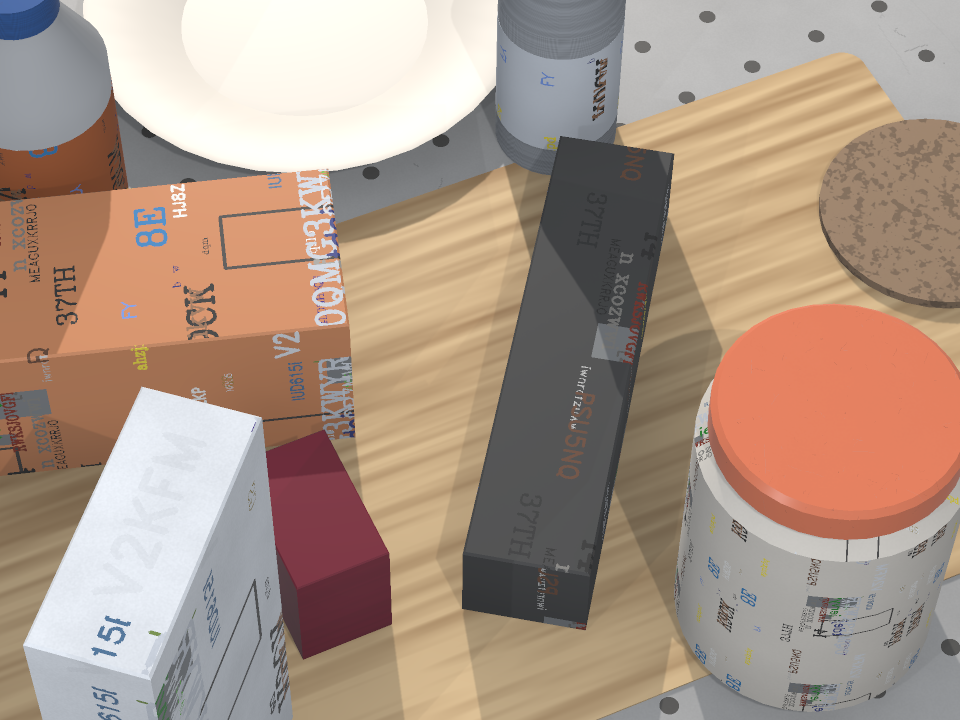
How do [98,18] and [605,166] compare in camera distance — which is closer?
[605,166]

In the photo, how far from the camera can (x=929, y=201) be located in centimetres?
100.7

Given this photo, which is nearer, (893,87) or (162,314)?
(162,314)

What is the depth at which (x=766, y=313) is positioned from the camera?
980 mm

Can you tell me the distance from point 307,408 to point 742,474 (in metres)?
0.19

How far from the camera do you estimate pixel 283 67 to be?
41.12 inches

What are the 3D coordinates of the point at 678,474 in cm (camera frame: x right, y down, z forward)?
(7.0, 4.0, 93.9)

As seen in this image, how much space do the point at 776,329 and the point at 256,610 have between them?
7.19 inches

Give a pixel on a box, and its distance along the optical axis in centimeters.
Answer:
(568, 386), 91.6 centimeters

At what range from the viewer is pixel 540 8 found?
3.123ft

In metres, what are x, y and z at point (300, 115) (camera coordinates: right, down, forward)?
(-0.069, -0.095, 1.030)

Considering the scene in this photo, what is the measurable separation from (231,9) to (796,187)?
236 millimetres

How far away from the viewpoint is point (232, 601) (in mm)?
757

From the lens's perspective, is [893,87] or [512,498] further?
[893,87]

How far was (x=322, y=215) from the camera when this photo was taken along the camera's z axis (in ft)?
3.01

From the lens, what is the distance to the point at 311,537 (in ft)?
2.85

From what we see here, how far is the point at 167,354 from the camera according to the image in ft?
2.92

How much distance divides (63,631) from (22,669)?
0.20 meters
